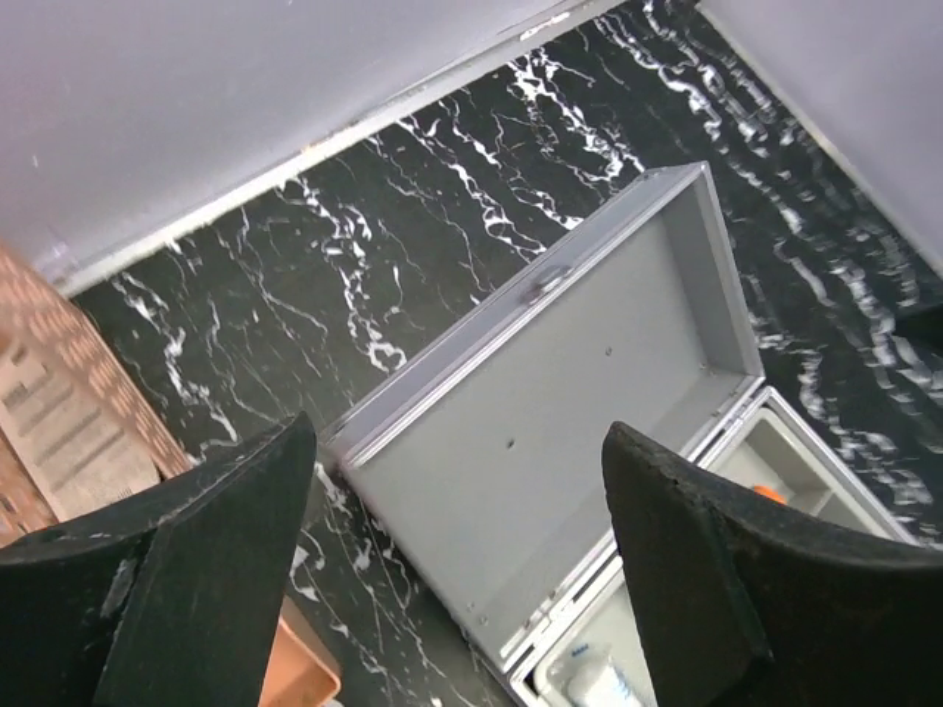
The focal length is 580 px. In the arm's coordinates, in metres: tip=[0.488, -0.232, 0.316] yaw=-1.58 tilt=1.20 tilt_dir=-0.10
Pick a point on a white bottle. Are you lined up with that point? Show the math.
White bottle: pixel (597, 684)
Going straight down, the gripper lands at: (394, 486)
Error right in the picture: about 0.122 m
Error up in the picture: about -0.100 m
Picture right, in the arm's axes = (cos(yaw), sin(yaw)) = (cos(-1.58), sin(-1.58)) = (-0.009, -1.000)
Picture up, in the arm's axes = (-sin(yaw), cos(yaw)) = (1.000, -0.009)
Move = error right * picture right + error up * picture up = 0.122 * (-0.009, -1.000) + (-0.100) * (1.000, -0.009) = (-0.101, -0.121) m
Target = tip + move = (0.488, -0.232) + (-0.101, -0.121) = (0.387, -0.353) m
Length of the move = sqrt((-0.101)^2 + (-0.121)^2) = 0.158 m
Lined up (within 0.02 m)? 0.158 >= 0.02, so no
